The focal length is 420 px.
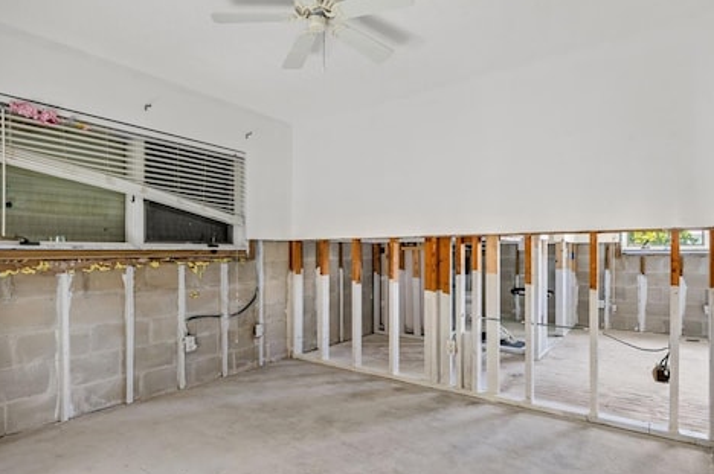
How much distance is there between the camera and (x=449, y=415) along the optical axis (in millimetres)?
2994

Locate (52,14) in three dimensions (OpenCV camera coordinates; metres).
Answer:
(-1.80, -1.31, 2.56)

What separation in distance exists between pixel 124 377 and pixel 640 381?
14.6 ft

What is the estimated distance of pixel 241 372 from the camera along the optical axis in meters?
4.01

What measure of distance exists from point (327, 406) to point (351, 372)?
0.89 meters

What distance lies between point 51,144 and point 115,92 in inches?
23.3

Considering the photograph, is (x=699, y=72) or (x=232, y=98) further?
(x=232, y=98)

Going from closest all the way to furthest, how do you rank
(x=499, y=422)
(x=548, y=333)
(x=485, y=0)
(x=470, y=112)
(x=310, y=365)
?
(x=485, y=0)
(x=499, y=422)
(x=470, y=112)
(x=310, y=365)
(x=548, y=333)

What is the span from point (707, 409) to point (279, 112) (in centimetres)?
441

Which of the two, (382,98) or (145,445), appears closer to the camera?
(145,445)

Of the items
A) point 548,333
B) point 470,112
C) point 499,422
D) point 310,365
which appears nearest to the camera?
point 499,422

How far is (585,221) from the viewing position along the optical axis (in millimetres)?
2912

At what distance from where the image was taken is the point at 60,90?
114 inches

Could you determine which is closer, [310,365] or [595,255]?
[595,255]

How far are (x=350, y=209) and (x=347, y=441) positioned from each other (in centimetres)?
220

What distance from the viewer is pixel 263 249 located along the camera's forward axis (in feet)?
14.2

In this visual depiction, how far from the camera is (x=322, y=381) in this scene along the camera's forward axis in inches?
148

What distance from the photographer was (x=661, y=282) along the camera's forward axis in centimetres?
614

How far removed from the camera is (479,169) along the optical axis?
337 cm

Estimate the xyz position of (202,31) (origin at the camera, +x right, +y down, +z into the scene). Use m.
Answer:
(-0.99, -1.31, 2.75)

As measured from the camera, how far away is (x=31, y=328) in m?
2.75

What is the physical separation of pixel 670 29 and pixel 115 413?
14.8ft

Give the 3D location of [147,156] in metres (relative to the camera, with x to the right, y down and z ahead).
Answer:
(-1.69, -0.65, 3.43)
